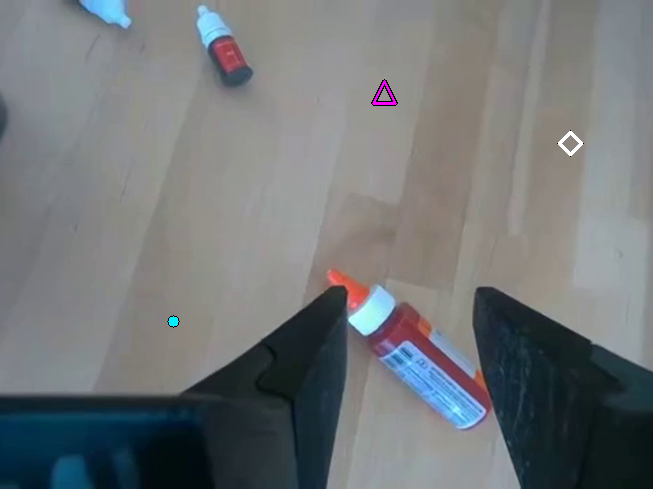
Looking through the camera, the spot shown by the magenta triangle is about 301 mm away.
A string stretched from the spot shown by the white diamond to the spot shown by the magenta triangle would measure 159 mm.
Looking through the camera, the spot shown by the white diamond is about 334 mm away.
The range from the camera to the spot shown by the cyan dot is 246 mm.
